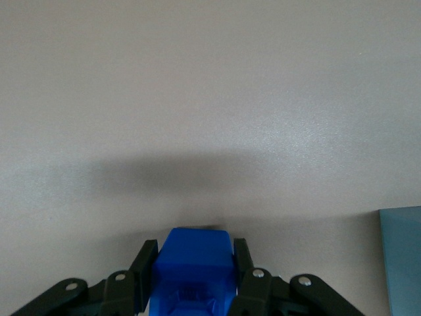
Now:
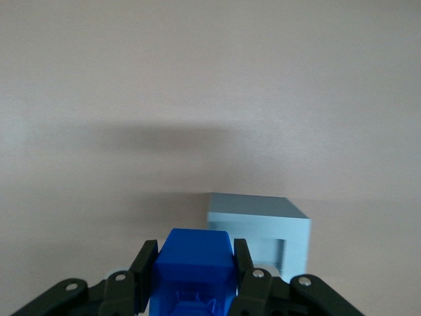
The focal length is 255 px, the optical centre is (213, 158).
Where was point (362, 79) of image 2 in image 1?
out of view
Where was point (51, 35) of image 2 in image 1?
[113, 28]
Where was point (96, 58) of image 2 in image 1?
[178, 47]
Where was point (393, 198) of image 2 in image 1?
out of view
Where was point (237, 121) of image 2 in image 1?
[399, 98]
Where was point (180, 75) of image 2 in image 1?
[302, 48]
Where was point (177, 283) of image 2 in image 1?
moved
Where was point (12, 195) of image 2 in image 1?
[83, 262]
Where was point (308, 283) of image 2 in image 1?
on the gripper
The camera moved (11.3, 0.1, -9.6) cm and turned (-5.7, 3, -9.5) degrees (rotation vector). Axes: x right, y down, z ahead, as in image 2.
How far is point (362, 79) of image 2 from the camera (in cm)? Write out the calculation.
Match in image 1: out of view, so can't triangulate
Estimated depth: about 28.8 cm
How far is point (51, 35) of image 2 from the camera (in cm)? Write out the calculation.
Match in image 1: (113, 28)
Lens distortion: small
With the camera's turn undone = (113, 28) rotated by (5.7, -3, 9.5) degrees = (118, -26)
Disparity in x = 118 - 51 = 67 px
Pixels from centre = 118 - 213 = -95 px
Depth = (focal length * move right - pixels from centre * move ahead) / disparity = (255 * 11.3 - (-95) * (-9.6)) / 67 = (2881.5 - 912) / 67 = 1969.5 / 67 = 29.4 cm
